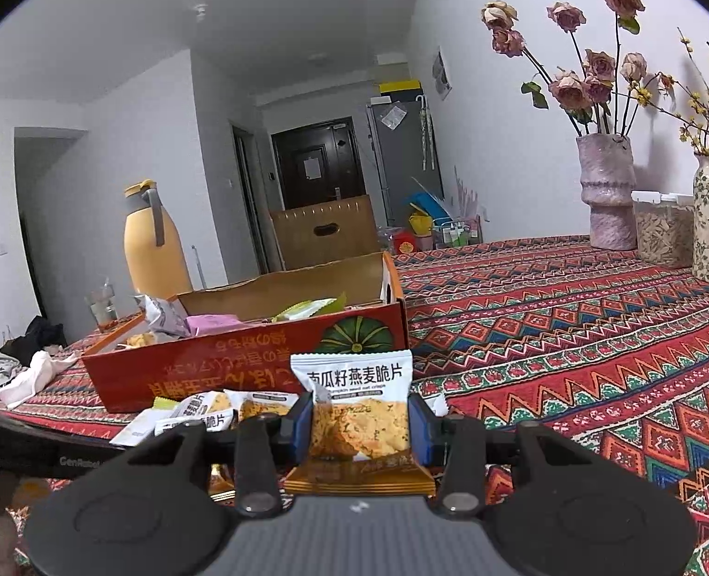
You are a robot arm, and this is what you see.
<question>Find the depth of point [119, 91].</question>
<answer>244 cm</answer>
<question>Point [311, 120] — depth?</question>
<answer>458 cm</answer>
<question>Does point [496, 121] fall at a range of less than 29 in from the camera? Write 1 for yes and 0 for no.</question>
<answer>0</answer>
